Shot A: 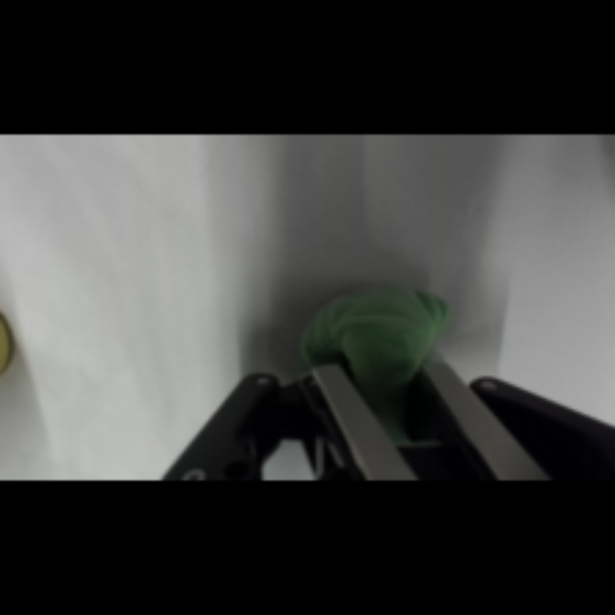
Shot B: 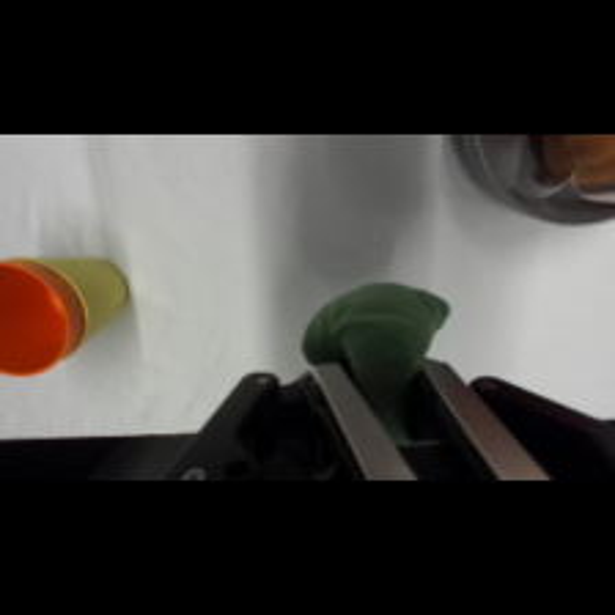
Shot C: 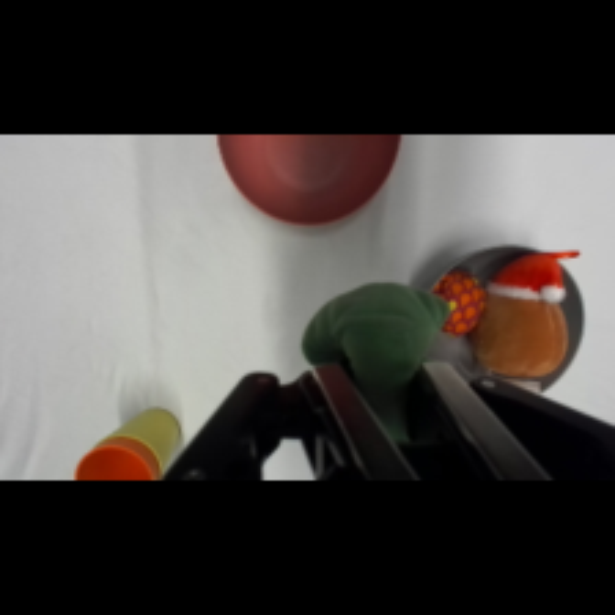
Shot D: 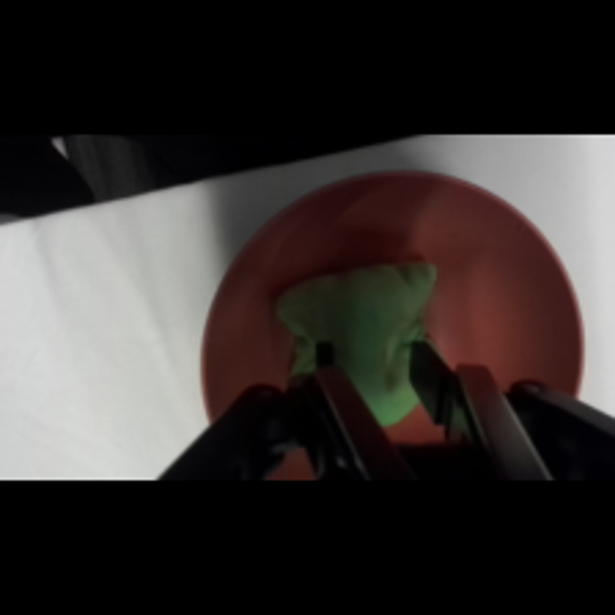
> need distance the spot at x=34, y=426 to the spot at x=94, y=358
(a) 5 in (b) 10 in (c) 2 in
c
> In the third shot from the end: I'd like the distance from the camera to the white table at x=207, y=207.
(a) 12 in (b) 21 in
a
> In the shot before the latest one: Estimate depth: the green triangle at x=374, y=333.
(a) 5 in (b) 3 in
a
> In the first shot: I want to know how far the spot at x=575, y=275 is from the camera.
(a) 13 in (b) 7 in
b
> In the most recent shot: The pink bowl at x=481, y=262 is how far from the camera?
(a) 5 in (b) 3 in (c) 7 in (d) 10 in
c
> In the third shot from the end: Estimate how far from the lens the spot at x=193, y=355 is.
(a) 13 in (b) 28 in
a
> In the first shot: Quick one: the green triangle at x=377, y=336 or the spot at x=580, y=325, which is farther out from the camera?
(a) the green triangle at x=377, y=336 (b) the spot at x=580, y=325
b
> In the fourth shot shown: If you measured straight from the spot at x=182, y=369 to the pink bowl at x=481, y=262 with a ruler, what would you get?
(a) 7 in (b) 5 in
a
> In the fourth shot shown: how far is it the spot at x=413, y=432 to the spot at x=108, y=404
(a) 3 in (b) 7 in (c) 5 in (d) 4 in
b
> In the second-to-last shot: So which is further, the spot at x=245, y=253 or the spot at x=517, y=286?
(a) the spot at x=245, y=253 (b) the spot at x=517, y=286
a
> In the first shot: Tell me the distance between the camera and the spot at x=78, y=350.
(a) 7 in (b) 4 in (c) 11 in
a
